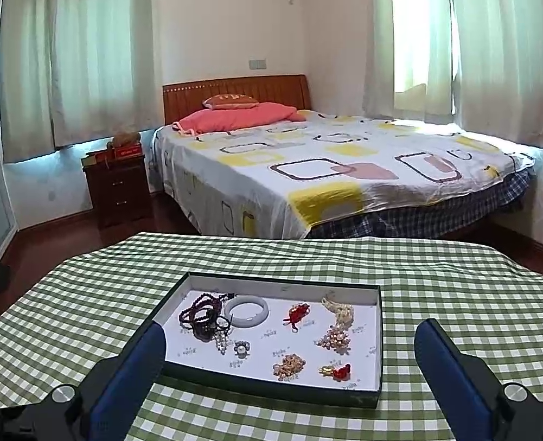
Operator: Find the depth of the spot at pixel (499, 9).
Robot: About 1.186 m.
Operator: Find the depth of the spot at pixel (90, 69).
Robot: About 2.089 m.
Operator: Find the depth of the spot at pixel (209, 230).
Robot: About 1.444 m.
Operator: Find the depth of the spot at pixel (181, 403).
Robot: About 0.352 m.
